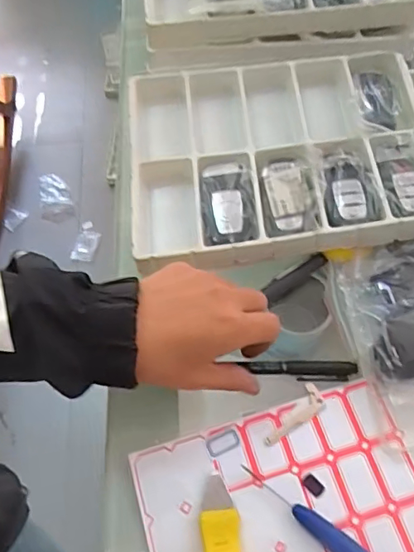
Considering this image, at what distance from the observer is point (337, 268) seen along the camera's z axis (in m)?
0.389

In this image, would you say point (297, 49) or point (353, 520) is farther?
point (297, 49)

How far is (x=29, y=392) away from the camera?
49.32 inches

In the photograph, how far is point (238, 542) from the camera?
1.011 ft

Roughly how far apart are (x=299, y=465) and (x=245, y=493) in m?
0.039

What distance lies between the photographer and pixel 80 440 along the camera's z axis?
1279mm

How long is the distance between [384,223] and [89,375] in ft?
0.743

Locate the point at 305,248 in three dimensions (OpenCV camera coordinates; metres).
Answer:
(0.073, -0.021, 0.381)

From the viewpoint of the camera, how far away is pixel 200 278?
326mm

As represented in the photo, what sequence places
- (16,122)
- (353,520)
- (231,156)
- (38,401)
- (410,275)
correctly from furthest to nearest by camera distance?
(16,122) > (38,401) > (231,156) > (410,275) > (353,520)

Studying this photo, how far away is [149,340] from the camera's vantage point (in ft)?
0.968

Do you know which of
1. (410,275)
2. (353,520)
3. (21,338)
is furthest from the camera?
(410,275)

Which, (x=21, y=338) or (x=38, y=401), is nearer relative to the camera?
(x=21, y=338)

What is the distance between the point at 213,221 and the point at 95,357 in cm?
15.2

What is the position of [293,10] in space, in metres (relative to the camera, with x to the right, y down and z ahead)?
(0.075, -0.230, 0.436)

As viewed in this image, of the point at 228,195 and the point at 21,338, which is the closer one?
the point at 21,338

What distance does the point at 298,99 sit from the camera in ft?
1.449

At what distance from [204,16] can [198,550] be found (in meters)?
0.403

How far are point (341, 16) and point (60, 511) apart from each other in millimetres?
1215

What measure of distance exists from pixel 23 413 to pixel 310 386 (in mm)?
1069

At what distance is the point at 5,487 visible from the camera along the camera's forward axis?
1.422 ft

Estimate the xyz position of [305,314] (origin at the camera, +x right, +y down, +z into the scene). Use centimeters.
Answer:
(12.9, 4.9, 67.6)

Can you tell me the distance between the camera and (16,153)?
1.638 meters
